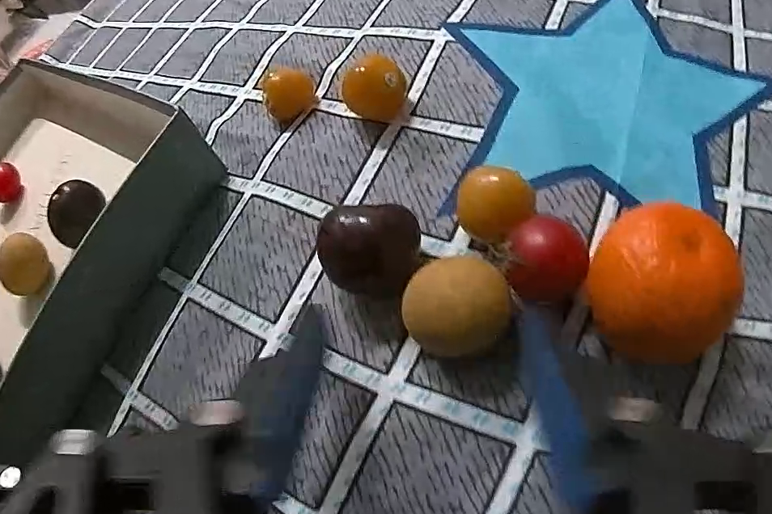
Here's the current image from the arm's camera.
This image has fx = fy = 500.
From this vantage point, how far off is the brownish-yellow round fruit seen at <458, 298> (centimetres)?
=> 11.4 centimetres
What gripper opening do I need for the brownish-yellow round fruit seen at <458, 298> (centimetres)?
=> 2.6 centimetres
In three-dimensional space, how far apart are the brownish-yellow round fruit seen at <458, 298> and the big orange seen at <665, 276> (centimetres)?
=> 4.8 centimetres
